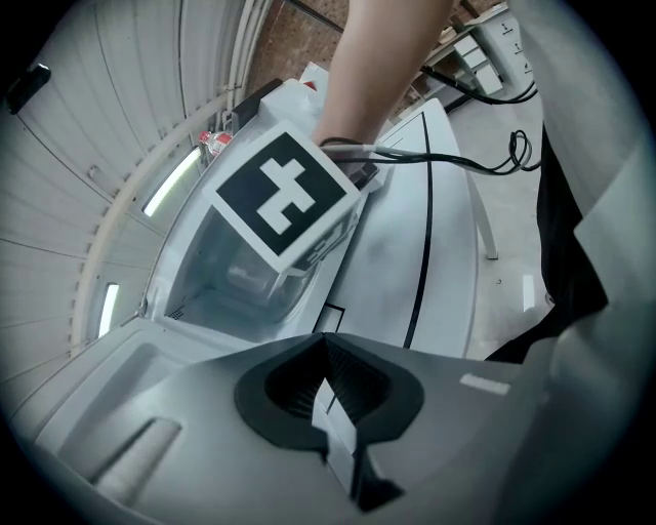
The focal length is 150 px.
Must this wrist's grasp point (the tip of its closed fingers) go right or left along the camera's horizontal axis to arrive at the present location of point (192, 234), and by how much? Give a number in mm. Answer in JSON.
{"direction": "left", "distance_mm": 184}

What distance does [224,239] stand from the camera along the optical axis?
1.232 ft

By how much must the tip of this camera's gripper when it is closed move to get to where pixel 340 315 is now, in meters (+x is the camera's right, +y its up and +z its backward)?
(0.016, -0.032, -0.124)

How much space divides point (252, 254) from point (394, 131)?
559mm

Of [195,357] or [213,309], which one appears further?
[213,309]

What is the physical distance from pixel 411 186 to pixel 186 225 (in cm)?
32.8

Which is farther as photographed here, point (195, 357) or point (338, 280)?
point (338, 280)

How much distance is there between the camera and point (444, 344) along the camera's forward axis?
0.10m

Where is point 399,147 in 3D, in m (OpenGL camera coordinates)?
(0.165, 0.254, -0.283)

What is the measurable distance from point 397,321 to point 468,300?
0.242ft

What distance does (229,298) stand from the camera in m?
0.39

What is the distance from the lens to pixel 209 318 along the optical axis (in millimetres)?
237

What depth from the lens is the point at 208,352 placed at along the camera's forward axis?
154mm

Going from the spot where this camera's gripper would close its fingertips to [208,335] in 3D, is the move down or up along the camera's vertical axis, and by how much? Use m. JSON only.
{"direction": "down", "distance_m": 0.054}

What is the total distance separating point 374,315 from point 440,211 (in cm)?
14.7

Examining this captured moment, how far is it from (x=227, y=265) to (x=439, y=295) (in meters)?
0.50

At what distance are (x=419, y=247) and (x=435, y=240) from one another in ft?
0.06

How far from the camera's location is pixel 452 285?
0.12 metres

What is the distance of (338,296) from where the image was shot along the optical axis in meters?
0.26

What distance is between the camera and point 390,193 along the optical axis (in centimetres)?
25.2

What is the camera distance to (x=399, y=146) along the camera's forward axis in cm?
28.6

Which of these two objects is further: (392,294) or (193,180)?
(193,180)

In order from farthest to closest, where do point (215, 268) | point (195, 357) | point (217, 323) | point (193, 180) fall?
point (193, 180), point (215, 268), point (217, 323), point (195, 357)

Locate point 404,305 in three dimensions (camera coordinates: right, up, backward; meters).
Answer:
(0.084, -0.048, -0.152)

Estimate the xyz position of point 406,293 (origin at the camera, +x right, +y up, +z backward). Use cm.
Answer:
(8.8, -3.6, -15.6)

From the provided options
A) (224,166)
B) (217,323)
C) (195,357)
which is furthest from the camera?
(217,323)

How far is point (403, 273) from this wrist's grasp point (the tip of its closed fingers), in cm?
11.0
